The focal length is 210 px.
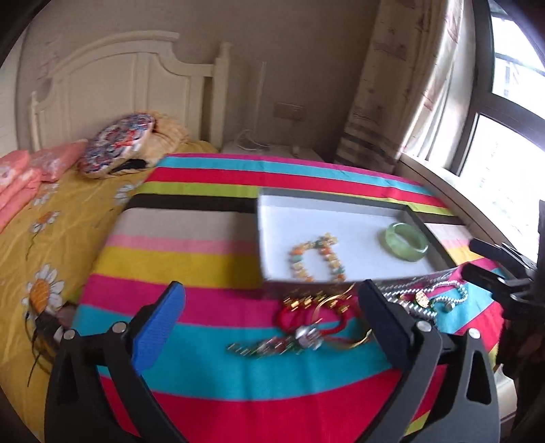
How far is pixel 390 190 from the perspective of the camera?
1.602 feet

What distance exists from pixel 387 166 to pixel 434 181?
0.217 m

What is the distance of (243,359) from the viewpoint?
0.481 feet

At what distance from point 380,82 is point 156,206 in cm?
101.1

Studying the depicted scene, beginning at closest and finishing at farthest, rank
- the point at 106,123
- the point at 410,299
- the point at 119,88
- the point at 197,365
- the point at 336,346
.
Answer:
the point at 197,365
the point at 336,346
the point at 410,299
the point at 119,88
the point at 106,123

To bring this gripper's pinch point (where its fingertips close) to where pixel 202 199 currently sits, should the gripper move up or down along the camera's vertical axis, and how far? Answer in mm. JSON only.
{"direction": "up", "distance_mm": 75}

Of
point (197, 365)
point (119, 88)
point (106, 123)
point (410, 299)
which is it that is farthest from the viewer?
point (106, 123)

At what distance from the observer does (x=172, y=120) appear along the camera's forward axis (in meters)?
0.894

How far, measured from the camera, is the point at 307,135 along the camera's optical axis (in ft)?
3.777

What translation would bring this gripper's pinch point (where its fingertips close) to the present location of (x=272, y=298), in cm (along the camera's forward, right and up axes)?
(6.8, 0.1, -3.8)

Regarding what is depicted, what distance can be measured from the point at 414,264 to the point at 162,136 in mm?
1024

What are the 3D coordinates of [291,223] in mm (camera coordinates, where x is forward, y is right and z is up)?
(299, 28, 2)

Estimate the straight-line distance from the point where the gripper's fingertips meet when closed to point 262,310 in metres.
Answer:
0.074

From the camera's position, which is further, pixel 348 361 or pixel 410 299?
pixel 410 299

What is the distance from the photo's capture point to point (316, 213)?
331 millimetres

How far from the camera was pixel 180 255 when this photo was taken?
226 millimetres

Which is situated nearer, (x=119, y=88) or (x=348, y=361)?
(x=348, y=361)

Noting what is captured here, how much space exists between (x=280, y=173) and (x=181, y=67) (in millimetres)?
902

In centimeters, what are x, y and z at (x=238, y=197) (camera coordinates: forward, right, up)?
(34.3, -5.5, 4.5)

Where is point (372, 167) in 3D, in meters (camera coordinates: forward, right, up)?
(0.897, 0.478, 0.272)

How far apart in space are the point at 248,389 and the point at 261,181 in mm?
348

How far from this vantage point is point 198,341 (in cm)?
15.2

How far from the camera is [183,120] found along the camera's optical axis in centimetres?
95.8

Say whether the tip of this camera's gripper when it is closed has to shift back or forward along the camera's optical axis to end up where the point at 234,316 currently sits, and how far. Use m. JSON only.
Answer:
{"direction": "forward", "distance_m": 0.048}

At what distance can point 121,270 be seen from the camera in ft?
0.622

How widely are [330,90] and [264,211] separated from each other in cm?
106.3

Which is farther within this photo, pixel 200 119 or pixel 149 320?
pixel 200 119
